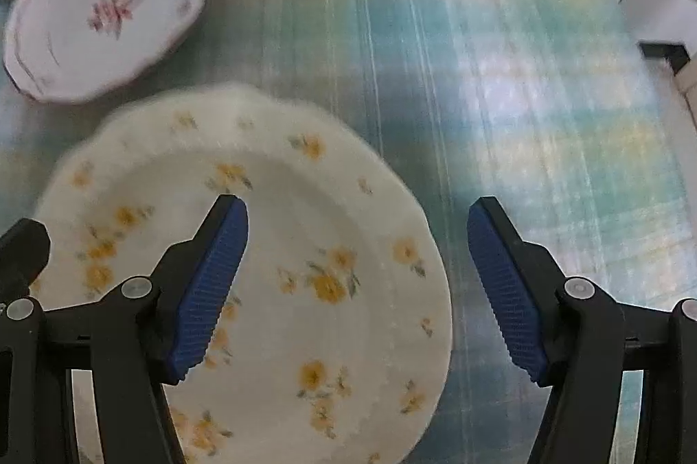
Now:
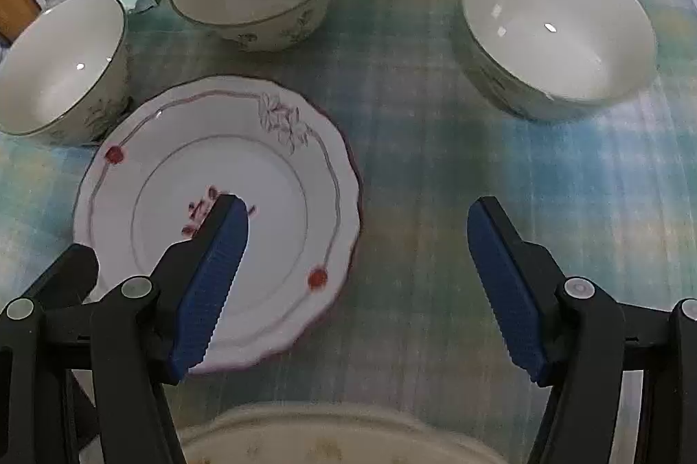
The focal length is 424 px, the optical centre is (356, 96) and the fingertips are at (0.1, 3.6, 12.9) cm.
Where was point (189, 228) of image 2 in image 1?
[94, 19]
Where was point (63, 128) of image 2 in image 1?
out of view
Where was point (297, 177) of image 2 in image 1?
out of view
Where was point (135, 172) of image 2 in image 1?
out of view
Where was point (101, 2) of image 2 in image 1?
out of view
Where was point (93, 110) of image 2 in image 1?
out of view
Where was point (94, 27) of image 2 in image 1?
out of view
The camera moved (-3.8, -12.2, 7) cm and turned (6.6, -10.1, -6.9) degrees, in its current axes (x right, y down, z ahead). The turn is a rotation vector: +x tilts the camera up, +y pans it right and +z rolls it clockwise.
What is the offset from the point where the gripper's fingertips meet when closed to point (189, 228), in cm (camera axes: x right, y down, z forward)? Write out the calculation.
Same point in image 1: (94, 19)
Lens distortion: too large to triangulate
Estimated depth ≈ 23.2 cm
Right of the camera ≈ -10.1 cm
Down from the camera ≈ 8.0 cm
Offset = (right, down, depth) - fingertips = (-10.1, 8.0, 23.2) - (0.1, 3.6, 12.9) = (-10.2, 4.4, 10.3) cm
Is that point where the fingertips would close? no
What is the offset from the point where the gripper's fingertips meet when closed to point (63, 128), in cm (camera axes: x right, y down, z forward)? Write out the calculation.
Same point in image 1: out of view, so can't triangulate
Estimated depth ≈ 21.4 cm
Right of the camera ≈ -18.0 cm
Down from the camera ≈ 2.0 cm
Offset = (right, down, depth) - fingertips = (-18.0, 2.0, 21.4) - (0.1, 3.6, 12.9) = (-18.1, -1.6, 8.5) cm
Is that point where the fingertips would close? no
